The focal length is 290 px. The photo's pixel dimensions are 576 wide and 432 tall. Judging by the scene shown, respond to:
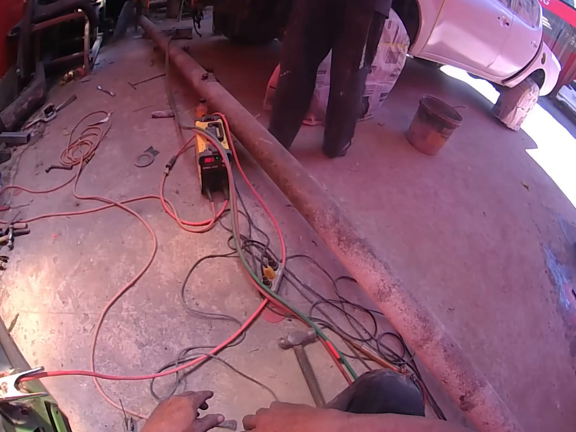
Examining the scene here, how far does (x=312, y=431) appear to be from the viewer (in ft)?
0.937

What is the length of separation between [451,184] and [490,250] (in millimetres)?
494

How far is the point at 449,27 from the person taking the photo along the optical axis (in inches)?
57.91

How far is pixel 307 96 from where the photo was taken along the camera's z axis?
117.4 cm

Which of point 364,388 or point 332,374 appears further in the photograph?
point 332,374

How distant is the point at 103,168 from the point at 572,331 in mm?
2683

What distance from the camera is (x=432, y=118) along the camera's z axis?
1.554 m

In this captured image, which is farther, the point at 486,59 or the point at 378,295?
the point at 486,59

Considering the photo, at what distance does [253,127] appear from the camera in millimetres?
1103

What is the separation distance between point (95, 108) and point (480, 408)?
2305mm

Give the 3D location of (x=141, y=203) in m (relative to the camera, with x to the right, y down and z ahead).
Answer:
(-0.593, -0.060, 1.066)

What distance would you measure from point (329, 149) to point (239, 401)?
1178 mm

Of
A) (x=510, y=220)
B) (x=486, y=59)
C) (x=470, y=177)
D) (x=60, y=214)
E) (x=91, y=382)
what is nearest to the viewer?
(x=91, y=382)

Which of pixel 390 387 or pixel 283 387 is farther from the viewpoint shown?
pixel 283 387

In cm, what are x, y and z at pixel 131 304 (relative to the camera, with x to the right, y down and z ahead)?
(-50.6, 26.6, 79.8)

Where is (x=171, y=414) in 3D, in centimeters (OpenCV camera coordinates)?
(-17.6, 27.8, 32.2)

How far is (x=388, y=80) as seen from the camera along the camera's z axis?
5.326 feet

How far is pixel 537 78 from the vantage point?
2.229 meters

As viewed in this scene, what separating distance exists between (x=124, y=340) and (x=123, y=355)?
4.9cm

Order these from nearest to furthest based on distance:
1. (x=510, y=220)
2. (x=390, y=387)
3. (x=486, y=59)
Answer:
1. (x=390, y=387)
2. (x=510, y=220)
3. (x=486, y=59)

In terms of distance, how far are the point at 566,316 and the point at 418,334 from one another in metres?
1.375

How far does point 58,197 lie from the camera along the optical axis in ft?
3.207

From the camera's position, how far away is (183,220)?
3.438 ft
